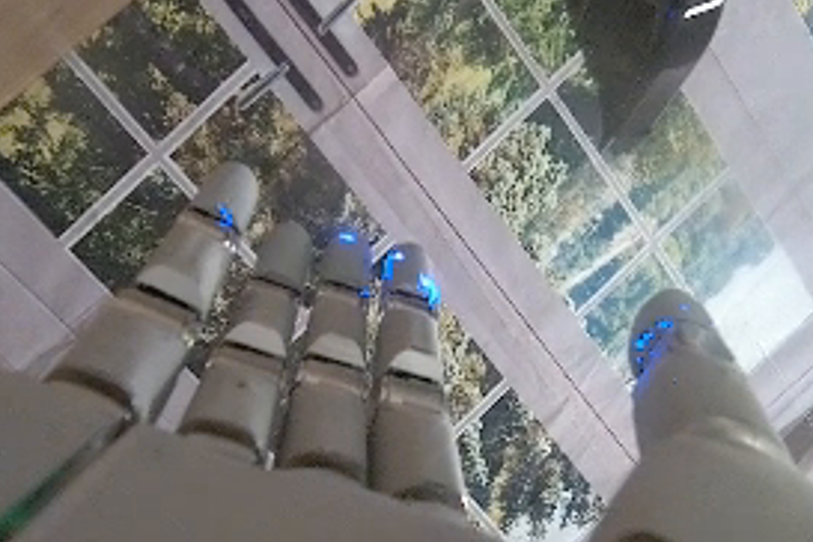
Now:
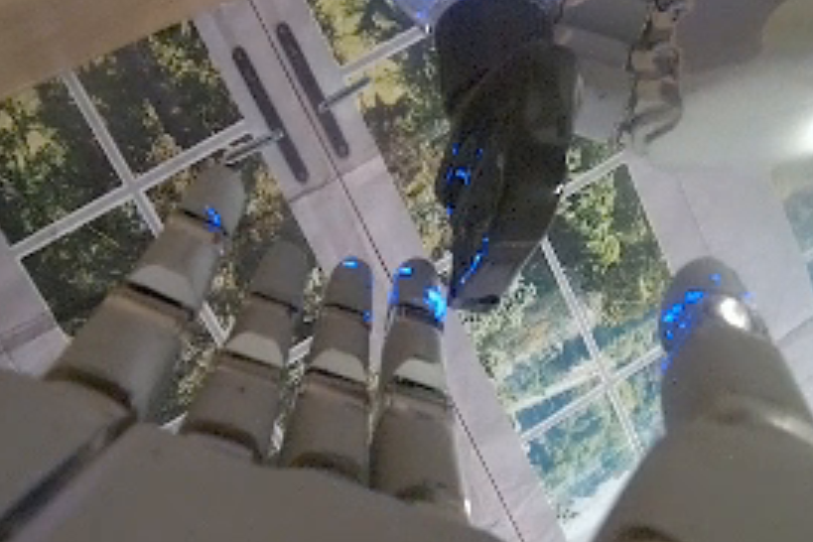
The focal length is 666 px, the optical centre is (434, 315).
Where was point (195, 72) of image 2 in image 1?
[190, 24]
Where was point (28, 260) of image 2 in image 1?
[77, 248]
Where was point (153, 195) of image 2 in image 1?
[178, 157]
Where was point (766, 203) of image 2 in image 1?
[786, 23]
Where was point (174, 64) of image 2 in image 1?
[168, 19]
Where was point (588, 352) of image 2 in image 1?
[628, 217]
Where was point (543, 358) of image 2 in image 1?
[585, 233]
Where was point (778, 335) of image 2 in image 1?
out of view
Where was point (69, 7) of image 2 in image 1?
out of view
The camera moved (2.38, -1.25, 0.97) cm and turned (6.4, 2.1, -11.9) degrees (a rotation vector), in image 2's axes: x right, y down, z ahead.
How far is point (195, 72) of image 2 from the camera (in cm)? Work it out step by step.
In image 1: (190, 24)
Lens distortion: small, but non-square pixels can throw off triangulation
Depth by eye ≈ 59.9 cm
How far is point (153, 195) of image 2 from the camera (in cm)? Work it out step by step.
In image 1: (178, 157)
Lens distortion: small, but non-square pixels can throw off triangulation
Depth by eye ≈ 60.4 cm
